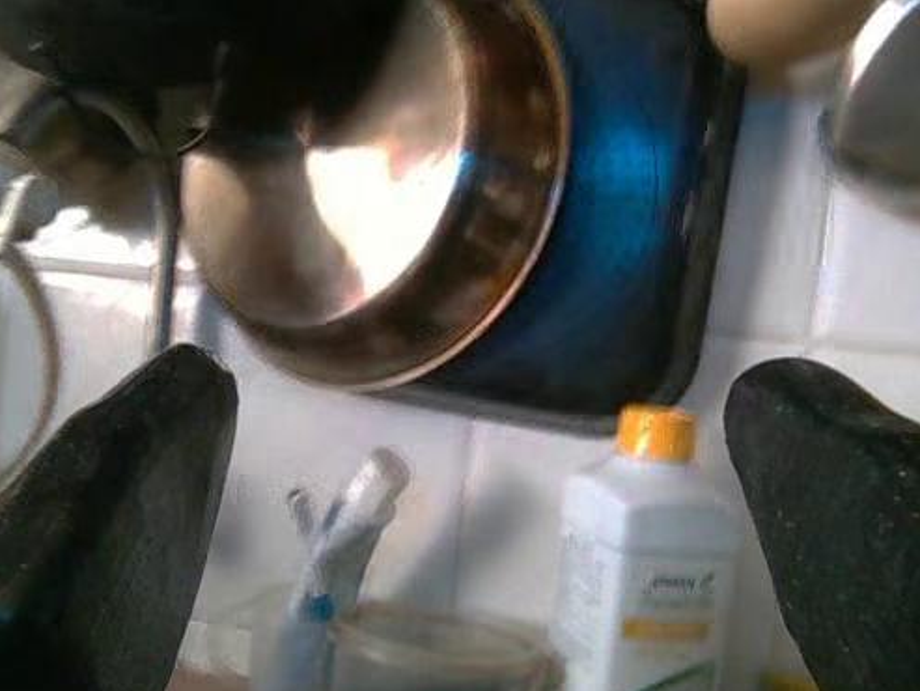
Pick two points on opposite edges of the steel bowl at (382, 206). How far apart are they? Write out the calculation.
Actual size ≈ 23.8 cm
Edge pixels: (240, 320), (561, 64)
Size in the image = √((561 - 240)² + (320 - 64)²) = 411 px
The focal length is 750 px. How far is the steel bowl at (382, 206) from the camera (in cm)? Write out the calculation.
Depth = focal length × actual size / size in the image = 750 × 23.8 / 411 = 43.4 cm
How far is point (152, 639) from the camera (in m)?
0.07
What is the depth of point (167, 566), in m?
0.08
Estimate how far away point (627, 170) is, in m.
0.40
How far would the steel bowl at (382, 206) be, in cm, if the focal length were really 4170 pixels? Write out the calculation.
Depth = focal length × actual size / size in the image = 4170 × 23.8 / 411 = 241.5 cm
